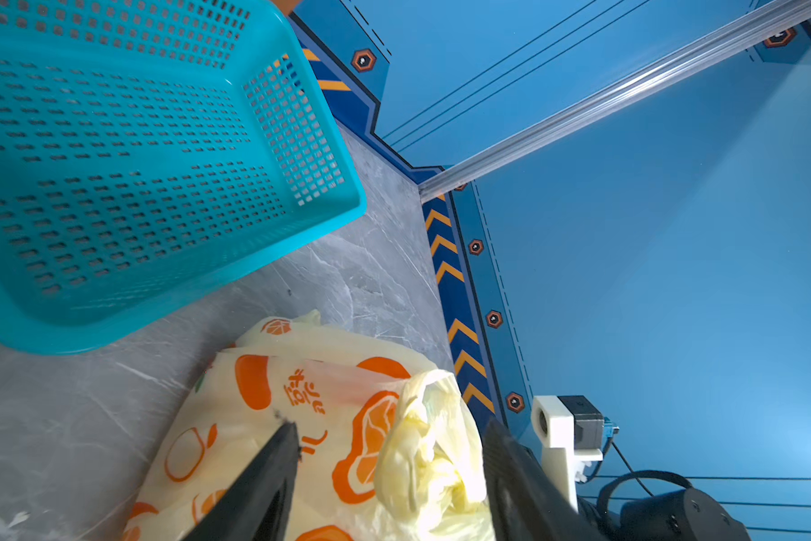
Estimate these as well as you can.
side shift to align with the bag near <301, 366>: Left 6.7 centimeters
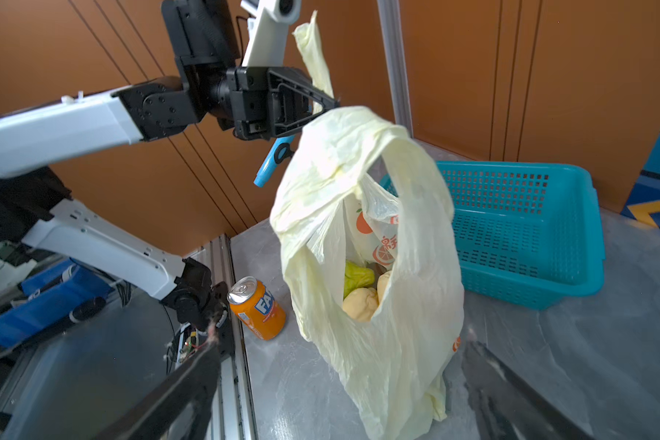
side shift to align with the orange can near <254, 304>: Left 15.2 centimeters
